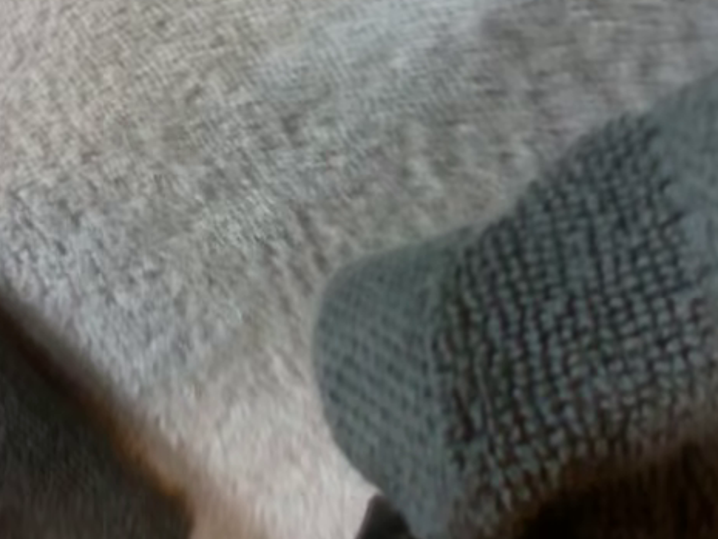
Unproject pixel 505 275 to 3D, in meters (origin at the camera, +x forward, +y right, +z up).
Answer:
(0.117, 0.018, -0.001)

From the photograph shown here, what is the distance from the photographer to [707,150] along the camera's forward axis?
0.410 feet

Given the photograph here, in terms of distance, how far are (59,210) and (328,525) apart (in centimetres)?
10.4

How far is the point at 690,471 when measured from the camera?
0.12 m

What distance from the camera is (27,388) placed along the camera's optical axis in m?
0.24

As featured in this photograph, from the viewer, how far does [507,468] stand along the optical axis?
0.10 m

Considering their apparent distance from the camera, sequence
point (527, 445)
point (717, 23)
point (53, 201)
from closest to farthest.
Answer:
point (527, 445)
point (717, 23)
point (53, 201)

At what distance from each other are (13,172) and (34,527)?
85 mm

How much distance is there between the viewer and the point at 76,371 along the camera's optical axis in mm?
243

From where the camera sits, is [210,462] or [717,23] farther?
[210,462]

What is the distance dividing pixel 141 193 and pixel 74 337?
0.04 metres

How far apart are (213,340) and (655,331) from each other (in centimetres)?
14.3

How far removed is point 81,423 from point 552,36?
0.15 meters

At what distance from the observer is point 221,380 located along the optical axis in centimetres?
23.8

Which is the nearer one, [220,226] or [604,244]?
[604,244]

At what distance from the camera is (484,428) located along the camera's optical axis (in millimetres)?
106

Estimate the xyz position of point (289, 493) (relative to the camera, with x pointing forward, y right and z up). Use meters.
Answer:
(0.245, -0.018, -0.058)

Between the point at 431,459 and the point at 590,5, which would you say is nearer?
the point at 431,459

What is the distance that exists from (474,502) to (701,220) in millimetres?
48

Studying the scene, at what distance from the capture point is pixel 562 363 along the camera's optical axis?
109 mm

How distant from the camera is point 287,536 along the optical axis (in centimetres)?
24.9

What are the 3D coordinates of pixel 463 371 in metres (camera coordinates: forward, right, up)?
(0.110, 0.012, -0.012)

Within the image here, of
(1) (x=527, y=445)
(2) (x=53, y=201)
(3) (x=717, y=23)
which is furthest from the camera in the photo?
(2) (x=53, y=201)
